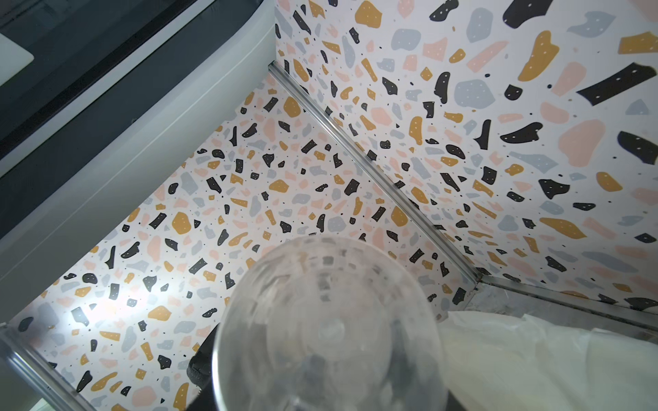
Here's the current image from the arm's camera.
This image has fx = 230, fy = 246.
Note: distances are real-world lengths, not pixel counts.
how far is it the point at (x=479, y=62) to the point at (x=467, y=364) Answer: 38.2 centimetres
At what distance from the camera does the point at (x=146, y=296) appear? Answer: 68.6 centimetres
Tell me how far into the scene the point at (x=311, y=187) sits, measured from the camera. Answer: 77.0 centimetres
How do the point at (x=284, y=373) and the point at (x=481, y=271) compare, which is closer to the camera? Answer: the point at (x=284, y=373)
How far away does the point at (x=380, y=333) sit from the point where this was shot? Answer: 7.2 centimetres
Give me the range from the camera to the point at (x=479, y=62). Answer: 33.2 centimetres
From the camera, how far is the point at (x=467, y=364)? Answer: 28.5 centimetres
